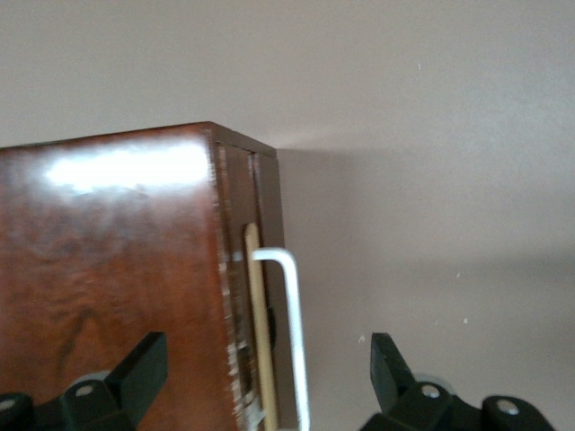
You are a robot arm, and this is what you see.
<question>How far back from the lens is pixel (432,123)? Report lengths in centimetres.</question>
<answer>38.1 cm</answer>
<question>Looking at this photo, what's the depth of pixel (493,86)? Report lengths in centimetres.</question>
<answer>36.7 cm</answer>
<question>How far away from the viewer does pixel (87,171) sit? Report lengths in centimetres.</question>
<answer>22.2 cm</answer>
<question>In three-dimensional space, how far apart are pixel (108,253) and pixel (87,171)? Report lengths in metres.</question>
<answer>0.054 m</answer>
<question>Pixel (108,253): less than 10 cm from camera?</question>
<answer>no</answer>
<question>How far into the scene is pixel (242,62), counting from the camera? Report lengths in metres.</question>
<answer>0.407 m</answer>
